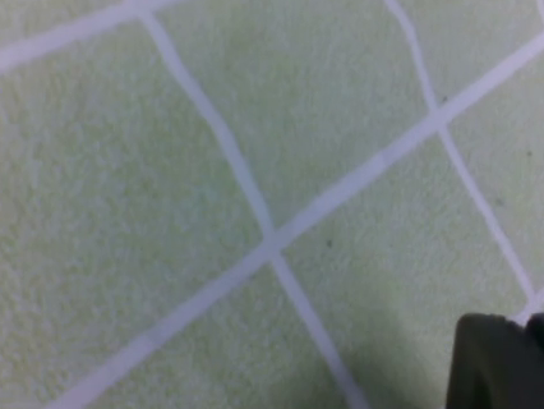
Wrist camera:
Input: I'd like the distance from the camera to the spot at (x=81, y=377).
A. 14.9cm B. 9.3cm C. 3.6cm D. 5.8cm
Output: B
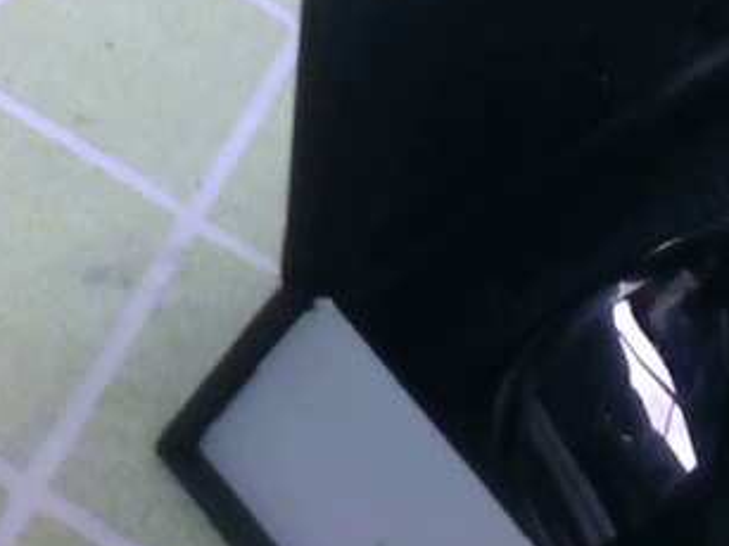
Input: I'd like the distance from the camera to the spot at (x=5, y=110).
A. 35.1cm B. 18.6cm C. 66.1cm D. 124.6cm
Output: B
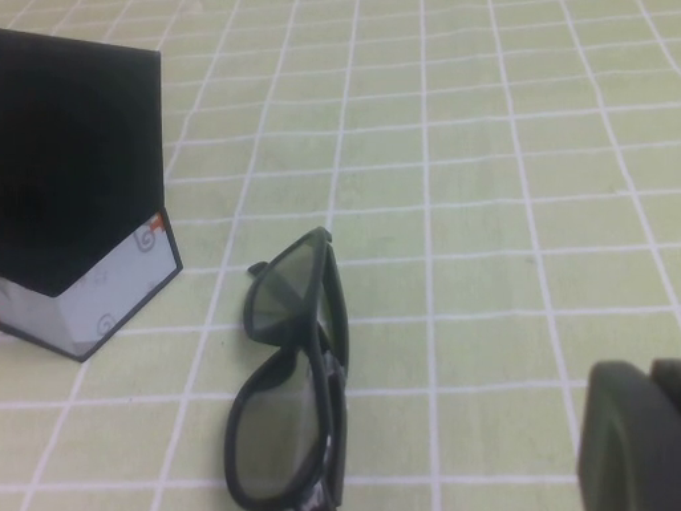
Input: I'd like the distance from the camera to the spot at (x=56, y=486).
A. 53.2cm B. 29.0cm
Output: B
